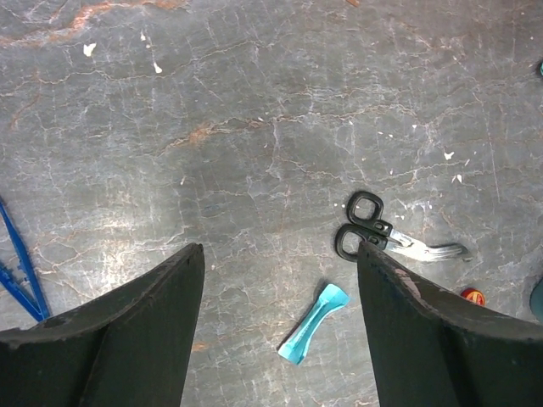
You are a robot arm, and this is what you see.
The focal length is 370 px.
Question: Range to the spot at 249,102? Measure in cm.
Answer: 29.4

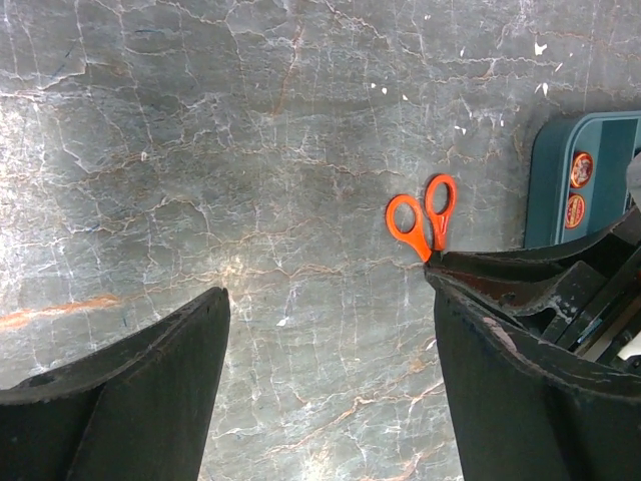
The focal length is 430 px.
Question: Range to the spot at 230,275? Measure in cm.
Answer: 21.2

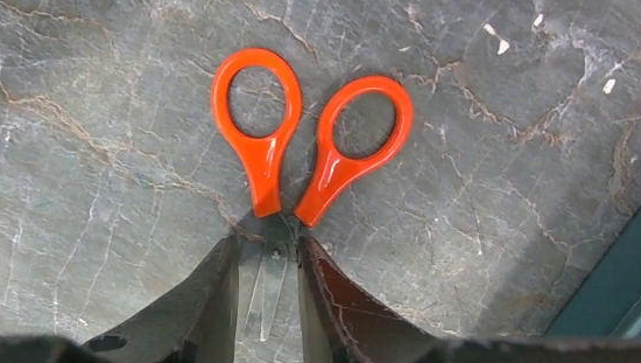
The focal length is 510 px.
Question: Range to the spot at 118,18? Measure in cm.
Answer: 12.6

